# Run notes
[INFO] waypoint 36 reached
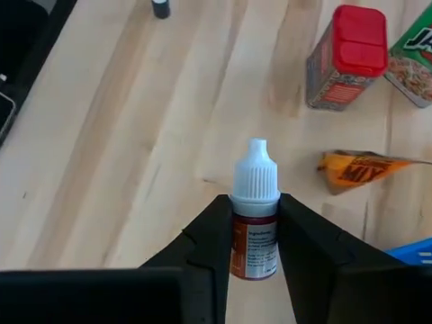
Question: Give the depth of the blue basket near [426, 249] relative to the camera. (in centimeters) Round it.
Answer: 22 cm from the camera.

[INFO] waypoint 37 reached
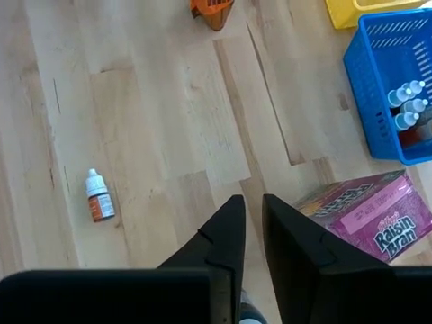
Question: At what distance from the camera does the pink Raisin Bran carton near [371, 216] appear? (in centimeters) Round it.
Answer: About 18 cm from the camera.

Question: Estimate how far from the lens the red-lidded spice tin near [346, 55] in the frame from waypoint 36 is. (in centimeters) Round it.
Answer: The camera is 23 cm from the red-lidded spice tin near [346, 55] in the frame from waypoint 36.

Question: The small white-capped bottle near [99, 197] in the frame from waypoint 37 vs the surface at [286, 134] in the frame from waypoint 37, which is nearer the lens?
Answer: The small white-capped bottle near [99, 197] in the frame from waypoint 37, it seems.

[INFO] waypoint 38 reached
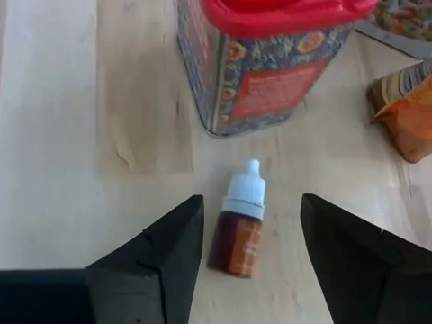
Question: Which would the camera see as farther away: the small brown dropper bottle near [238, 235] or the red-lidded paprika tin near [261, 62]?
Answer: The small brown dropper bottle is more distant.

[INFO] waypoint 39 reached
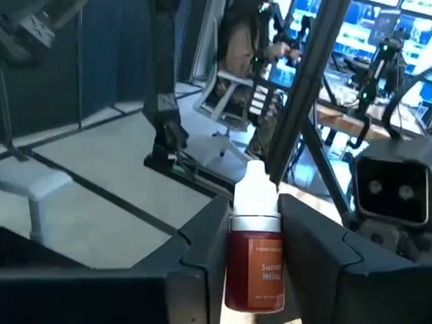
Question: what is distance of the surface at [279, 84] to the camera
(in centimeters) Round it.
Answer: I'd say 154 cm.

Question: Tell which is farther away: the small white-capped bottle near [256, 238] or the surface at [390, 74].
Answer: The surface at [390, 74], it's more distant.

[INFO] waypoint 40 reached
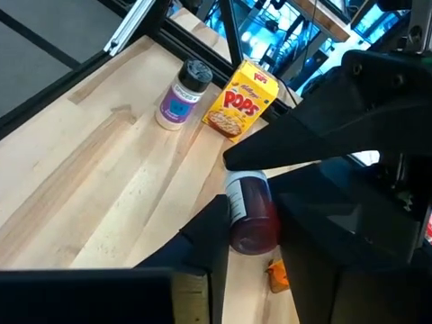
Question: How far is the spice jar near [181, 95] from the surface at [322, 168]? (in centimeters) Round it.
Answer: It comes to 31 cm.

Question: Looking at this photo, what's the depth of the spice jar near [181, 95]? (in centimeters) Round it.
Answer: Maybe 42 cm.

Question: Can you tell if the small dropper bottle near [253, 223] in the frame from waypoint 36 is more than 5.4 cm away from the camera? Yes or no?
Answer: yes

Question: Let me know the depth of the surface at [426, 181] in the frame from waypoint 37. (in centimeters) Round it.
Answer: The surface at [426, 181] in the frame from waypoint 37 sits about 32 cm away.

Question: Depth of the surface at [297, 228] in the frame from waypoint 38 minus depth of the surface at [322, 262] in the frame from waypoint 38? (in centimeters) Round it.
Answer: 4 cm, approximately.

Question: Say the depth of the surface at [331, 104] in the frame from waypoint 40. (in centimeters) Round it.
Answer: I'd say 13 cm.

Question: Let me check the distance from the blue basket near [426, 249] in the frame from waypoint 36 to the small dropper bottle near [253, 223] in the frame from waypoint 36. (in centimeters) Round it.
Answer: Straight line: 21 cm.

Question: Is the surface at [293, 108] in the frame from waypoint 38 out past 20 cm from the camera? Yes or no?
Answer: no

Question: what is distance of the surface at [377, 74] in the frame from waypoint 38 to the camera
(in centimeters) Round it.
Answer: Its depth is about 15 cm.

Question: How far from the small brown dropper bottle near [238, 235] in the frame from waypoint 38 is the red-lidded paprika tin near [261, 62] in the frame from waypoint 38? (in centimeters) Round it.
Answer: Looks like 6 cm.

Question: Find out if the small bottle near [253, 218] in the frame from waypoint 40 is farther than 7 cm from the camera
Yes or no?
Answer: yes

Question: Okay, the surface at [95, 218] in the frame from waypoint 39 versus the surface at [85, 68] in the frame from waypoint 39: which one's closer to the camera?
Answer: Pretty sure it's the surface at [95, 218] in the frame from waypoint 39.

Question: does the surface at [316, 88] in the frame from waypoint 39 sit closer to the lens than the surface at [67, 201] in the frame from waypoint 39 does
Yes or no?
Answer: yes

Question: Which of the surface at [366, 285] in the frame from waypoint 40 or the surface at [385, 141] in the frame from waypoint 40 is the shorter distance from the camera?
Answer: That would be the surface at [366, 285] in the frame from waypoint 40.

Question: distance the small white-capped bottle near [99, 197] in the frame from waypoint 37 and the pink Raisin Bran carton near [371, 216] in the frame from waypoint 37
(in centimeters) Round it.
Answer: Roughly 22 cm.

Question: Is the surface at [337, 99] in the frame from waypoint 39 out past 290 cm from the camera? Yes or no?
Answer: no

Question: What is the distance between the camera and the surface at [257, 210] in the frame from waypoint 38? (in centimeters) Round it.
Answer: 12 cm or so.

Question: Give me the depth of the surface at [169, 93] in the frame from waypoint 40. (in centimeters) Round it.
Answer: Roughly 43 cm.

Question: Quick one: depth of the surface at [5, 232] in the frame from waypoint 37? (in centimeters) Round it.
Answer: 27 cm, roughly.

